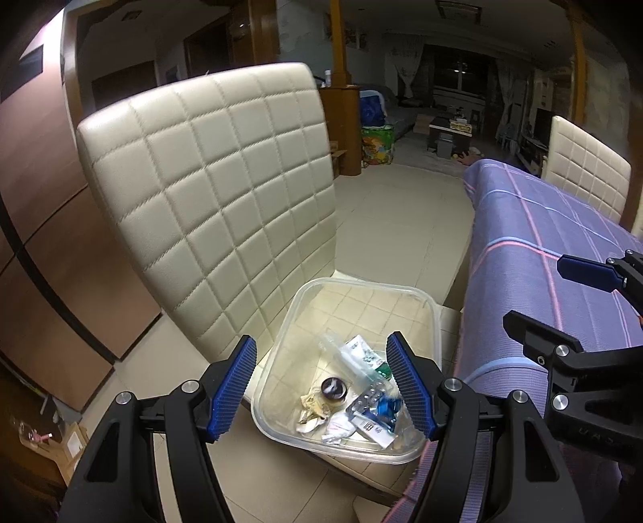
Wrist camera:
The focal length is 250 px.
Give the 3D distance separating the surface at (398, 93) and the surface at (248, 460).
255.2 inches

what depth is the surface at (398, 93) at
174.9 inches

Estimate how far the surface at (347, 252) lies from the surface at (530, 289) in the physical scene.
49.3 inches

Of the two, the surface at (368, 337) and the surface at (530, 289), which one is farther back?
the surface at (368, 337)

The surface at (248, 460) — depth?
25.8 inches

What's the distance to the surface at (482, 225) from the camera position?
12.5 inches

